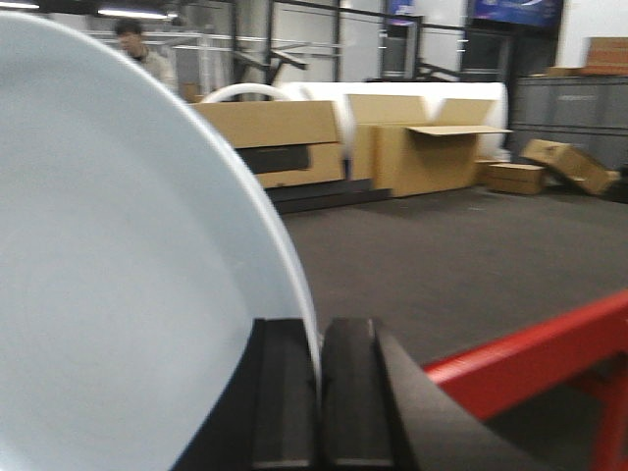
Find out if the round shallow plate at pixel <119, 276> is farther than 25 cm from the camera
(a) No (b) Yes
a
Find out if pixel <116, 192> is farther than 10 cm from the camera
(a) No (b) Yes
b
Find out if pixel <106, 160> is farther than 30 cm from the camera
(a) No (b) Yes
a
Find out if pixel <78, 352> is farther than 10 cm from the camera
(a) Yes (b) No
a
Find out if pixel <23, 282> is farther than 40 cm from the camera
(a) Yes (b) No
b
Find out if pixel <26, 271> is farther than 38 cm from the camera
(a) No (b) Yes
a
